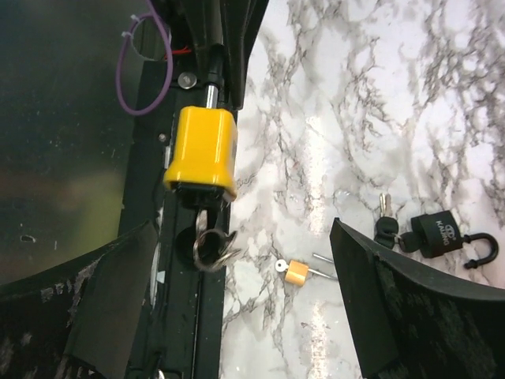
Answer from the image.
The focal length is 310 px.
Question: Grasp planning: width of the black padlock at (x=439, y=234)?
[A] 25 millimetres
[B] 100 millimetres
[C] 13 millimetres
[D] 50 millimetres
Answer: [D] 50 millimetres

